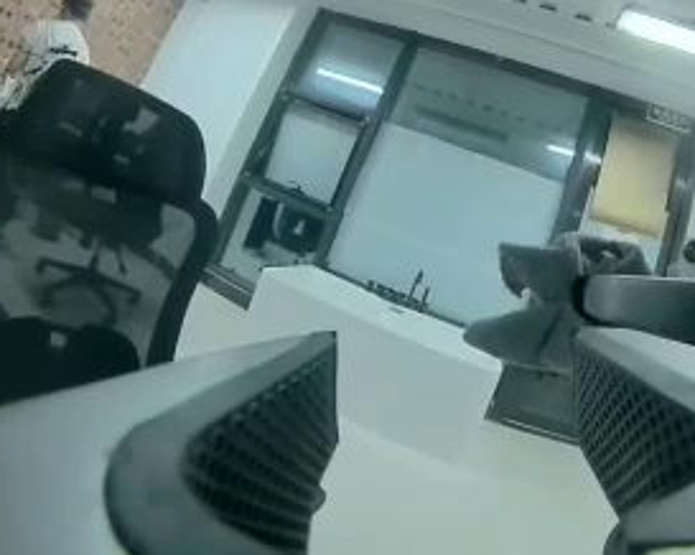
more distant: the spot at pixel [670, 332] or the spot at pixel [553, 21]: The spot at pixel [553, 21].
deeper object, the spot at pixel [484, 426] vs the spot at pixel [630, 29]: The spot at pixel [484, 426].
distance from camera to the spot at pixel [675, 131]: 7.1ft.
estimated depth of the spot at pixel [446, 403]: 6.9ft.
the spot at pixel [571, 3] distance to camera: 6.2ft.
